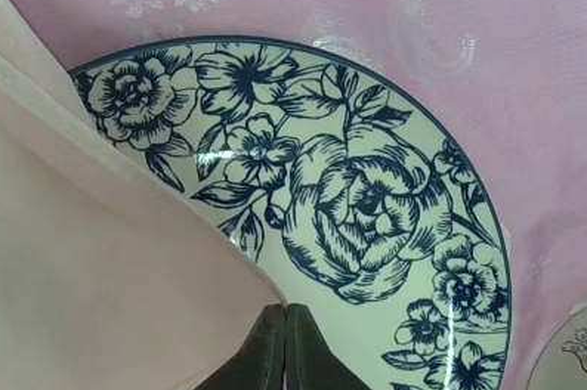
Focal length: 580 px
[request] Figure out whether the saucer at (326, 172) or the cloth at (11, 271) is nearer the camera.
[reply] cloth
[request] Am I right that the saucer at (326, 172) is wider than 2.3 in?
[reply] yes
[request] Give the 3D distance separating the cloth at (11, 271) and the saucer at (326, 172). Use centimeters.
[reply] 10.8
